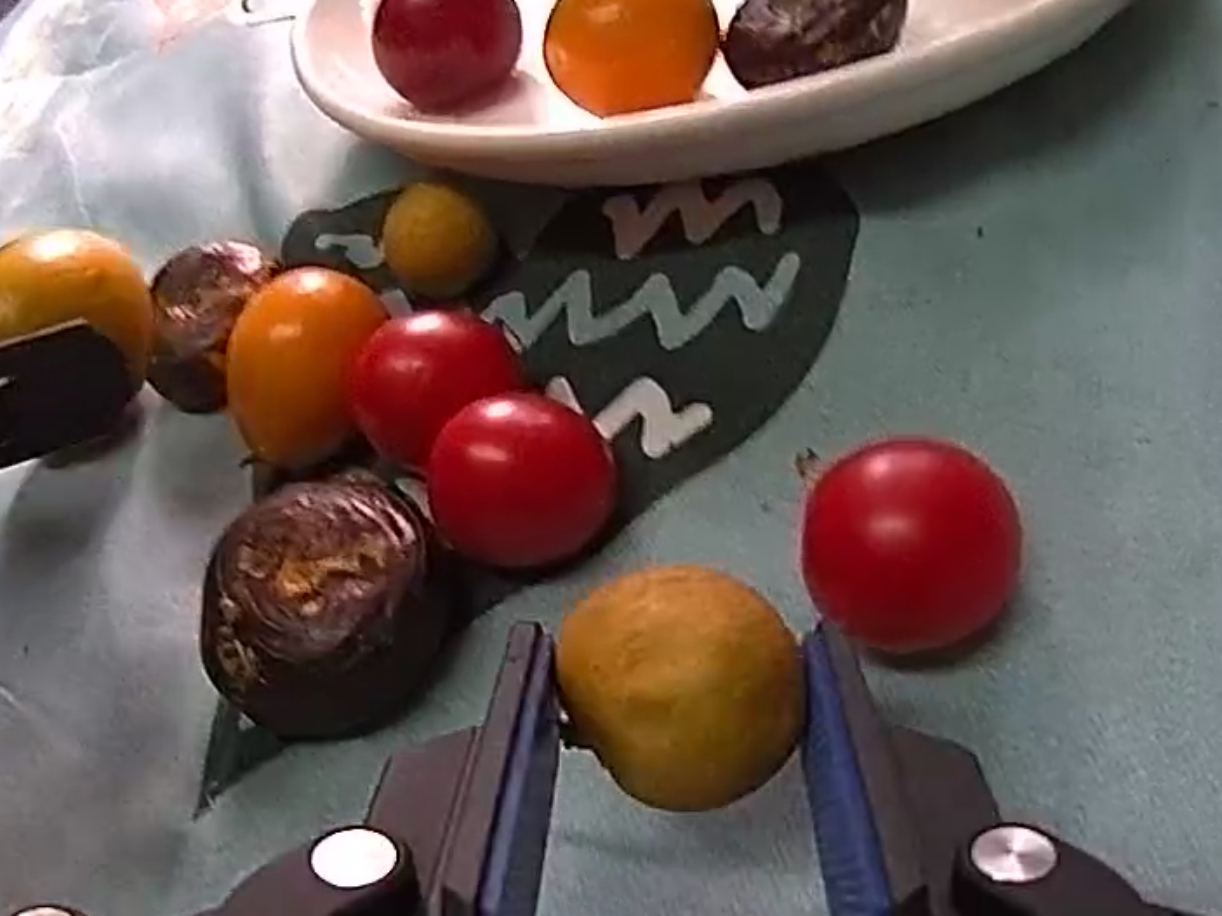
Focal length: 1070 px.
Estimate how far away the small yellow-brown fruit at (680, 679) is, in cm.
11.6
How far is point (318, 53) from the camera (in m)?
0.266
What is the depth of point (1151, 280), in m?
0.179
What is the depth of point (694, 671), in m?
0.108
